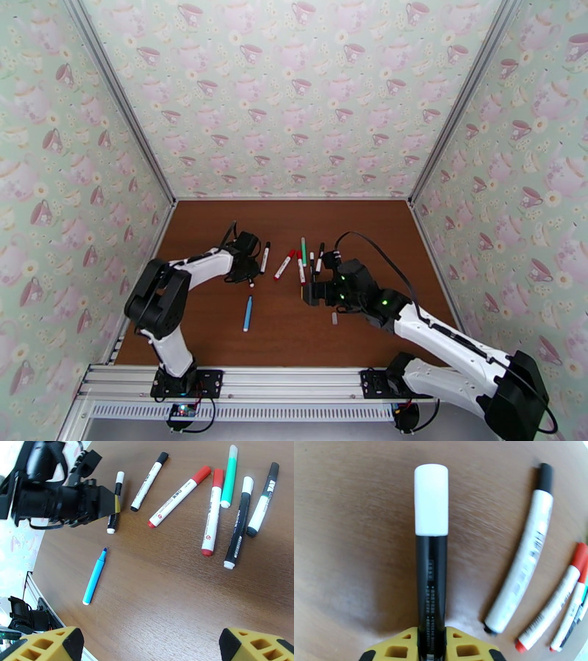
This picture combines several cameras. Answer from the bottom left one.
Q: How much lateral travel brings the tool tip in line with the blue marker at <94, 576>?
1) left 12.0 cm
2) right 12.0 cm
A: 1) left 12.0 cm
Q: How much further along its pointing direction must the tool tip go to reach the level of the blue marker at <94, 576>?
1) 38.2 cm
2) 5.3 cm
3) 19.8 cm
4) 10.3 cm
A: 3) 19.8 cm
